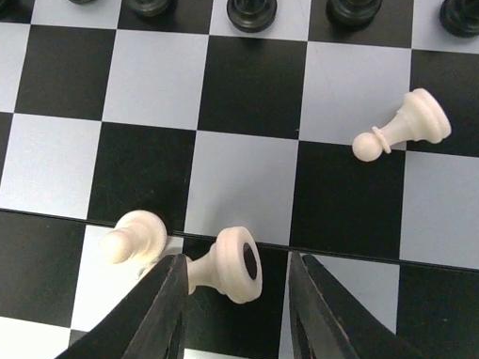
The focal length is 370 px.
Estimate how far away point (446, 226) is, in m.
0.104
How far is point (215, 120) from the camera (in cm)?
11.5
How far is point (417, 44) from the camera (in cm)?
11.2
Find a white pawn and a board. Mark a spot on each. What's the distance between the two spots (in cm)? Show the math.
White pawn: pixel (420, 120), depth: about 9.7 cm
Board: pixel (79, 116), depth: about 12.0 cm
Difference across the image: about 10.0 cm
Depth difference = 12.0 - 9.7 = 2.3 cm
Distance = sqrt(difference across the image^2 + depth difference^2) = sqrt(10.0^2 + 2.3^2) = 10.3 cm
